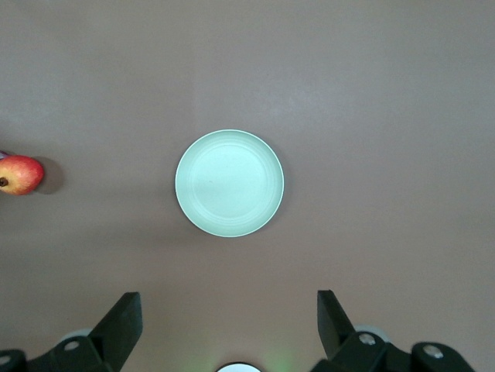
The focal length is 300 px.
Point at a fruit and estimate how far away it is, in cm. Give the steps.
Pixel: (21, 172)
Edge pixels: (22, 155), (22, 194)
Size in the image = 194 − 155 = 39 px
Physical size ≈ 7.8 cm
Distance = focal length × physical size ÷ size in the image = 300 × 7.8 ÷ 39 = 60.0 cm
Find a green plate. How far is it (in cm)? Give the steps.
Pixel: (229, 177)
Edge pixels: (175, 183), (283, 183)
Size in the image = 283 − 175 = 108 px
Physical size ≈ 22.4 cm
Distance = focal length × physical size ÷ size in the image = 300 × 22.4 ÷ 108 = 62.2 cm
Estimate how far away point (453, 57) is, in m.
0.614
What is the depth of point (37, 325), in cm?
68.6
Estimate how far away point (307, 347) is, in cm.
71.5
